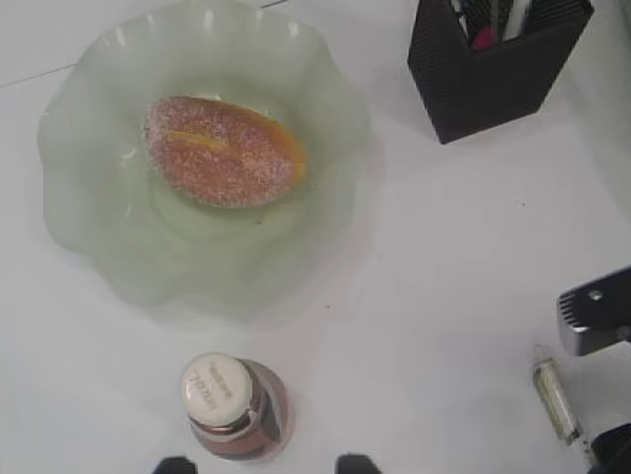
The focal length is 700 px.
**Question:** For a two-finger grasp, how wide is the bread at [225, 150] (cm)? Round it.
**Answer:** 7 centimetres.

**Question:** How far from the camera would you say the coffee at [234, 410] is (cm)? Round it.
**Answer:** 31 centimetres.

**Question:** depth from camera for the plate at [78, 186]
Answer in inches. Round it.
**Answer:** 19 inches.

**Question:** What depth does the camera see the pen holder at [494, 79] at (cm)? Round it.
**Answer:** 43 centimetres.

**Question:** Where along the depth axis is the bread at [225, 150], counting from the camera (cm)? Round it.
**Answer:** 45 centimetres.

